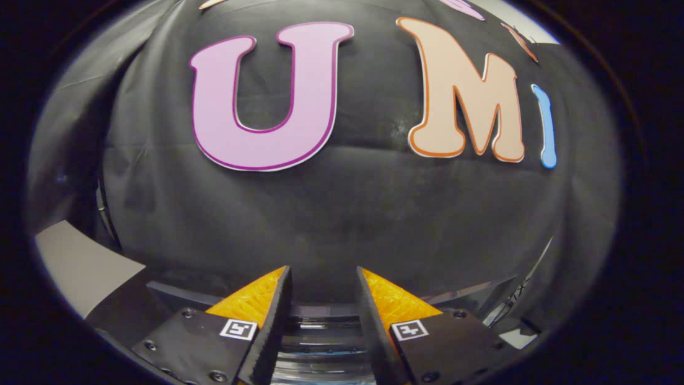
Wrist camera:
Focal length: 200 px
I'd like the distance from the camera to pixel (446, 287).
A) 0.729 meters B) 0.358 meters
B
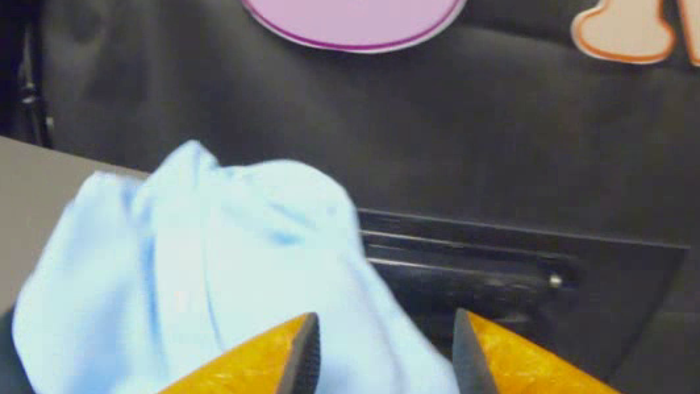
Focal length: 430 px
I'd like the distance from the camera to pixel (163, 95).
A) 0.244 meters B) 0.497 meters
B
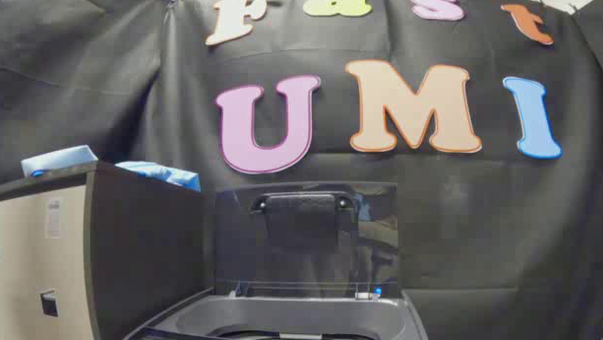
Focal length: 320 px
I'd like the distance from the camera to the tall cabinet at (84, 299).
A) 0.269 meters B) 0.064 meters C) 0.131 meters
A
